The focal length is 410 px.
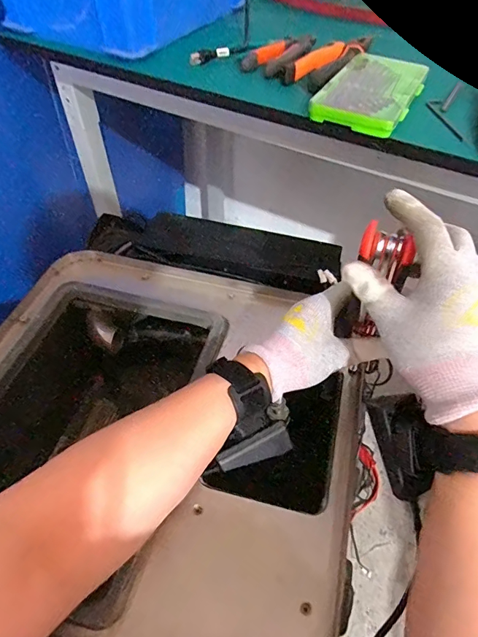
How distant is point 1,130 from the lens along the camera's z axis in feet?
2.367

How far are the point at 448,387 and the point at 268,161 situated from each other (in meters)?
1.215

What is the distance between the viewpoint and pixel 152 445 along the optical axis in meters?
0.295

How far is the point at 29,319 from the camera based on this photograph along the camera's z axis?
18.34 inches

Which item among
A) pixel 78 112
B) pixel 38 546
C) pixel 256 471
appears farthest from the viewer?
pixel 78 112

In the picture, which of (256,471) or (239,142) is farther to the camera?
(239,142)

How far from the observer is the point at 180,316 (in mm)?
469

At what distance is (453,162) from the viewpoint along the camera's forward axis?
0.437 m

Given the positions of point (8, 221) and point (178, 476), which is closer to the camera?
point (178, 476)

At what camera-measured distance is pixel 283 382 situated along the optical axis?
34.6cm

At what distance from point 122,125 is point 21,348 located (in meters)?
0.874

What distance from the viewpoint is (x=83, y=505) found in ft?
0.875

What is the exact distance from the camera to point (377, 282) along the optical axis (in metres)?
0.288

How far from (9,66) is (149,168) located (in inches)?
23.25

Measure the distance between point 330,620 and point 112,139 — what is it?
1.169 m

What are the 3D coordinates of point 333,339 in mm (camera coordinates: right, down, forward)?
(82, 19, 354)

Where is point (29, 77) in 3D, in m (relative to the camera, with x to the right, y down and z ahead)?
(-0.339, -0.391, 0.694)

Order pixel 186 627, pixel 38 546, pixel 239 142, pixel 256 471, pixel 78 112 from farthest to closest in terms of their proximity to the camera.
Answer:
pixel 239 142 > pixel 78 112 > pixel 256 471 > pixel 186 627 > pixel 38 546

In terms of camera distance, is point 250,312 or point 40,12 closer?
point 250,312

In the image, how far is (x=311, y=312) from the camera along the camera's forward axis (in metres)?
0.358

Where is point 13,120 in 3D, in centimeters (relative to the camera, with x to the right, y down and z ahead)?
(-38.5, -33.8, 72.9)

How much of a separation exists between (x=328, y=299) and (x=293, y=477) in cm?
20.3

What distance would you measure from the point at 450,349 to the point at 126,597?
0.282m
